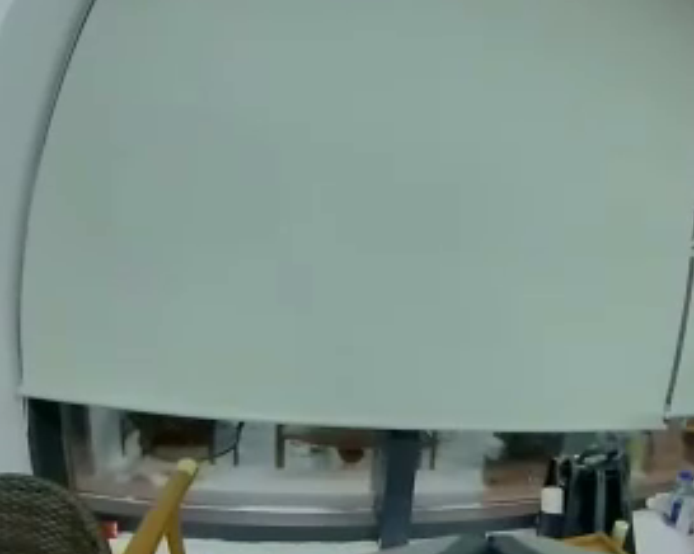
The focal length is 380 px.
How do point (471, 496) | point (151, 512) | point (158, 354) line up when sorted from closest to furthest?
1. point (151, 512)
2. point (158, 354)
3. point (471, 496)

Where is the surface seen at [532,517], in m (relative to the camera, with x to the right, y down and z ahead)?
(0.532, 0.743, 0.933)

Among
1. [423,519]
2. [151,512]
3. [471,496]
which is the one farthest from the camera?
[471,496]

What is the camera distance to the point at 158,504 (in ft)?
1.307

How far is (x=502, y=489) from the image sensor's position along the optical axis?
1109 mm

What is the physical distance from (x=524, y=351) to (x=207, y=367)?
2.381 ft

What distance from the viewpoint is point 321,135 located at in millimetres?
848

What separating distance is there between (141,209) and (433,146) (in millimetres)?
635

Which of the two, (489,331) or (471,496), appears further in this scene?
(471,496)

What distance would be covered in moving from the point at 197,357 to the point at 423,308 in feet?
1.618

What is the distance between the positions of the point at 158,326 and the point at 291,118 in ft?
1.664

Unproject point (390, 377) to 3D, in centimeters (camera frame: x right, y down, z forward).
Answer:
(8.9, 22.1, 83.5)

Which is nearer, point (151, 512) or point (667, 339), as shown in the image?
point (151, 512)

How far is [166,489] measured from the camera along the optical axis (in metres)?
0.429

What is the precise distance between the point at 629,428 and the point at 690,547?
1.638 ft

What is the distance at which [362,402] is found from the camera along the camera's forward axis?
2.725ft

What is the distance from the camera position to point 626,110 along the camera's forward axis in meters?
0.887

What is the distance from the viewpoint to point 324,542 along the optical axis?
0.904m

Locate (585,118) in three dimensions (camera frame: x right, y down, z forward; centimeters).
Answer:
(60.2, -45.9, 88.0)

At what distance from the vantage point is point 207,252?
2.728ft

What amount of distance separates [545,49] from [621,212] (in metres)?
0.494

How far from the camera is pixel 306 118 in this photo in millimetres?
849
